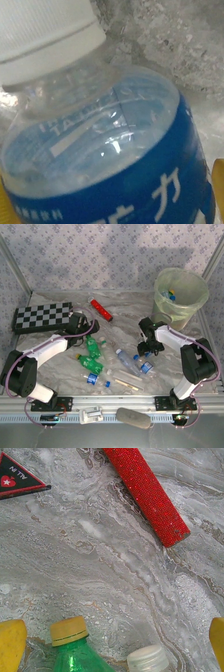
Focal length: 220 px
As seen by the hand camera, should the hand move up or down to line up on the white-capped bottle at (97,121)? Aiming the end effector at the white-capped bottle at (97,121) requires, in the camera image, a move up.
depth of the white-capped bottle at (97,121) From the lens, the white-capped bottle at (97,121) is about 6.5 centimeters away.
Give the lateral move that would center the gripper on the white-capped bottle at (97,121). Centering the tool tip on the white-capped bottle at (97,121) calls for a sideways translation of 0.8 centimeters left.
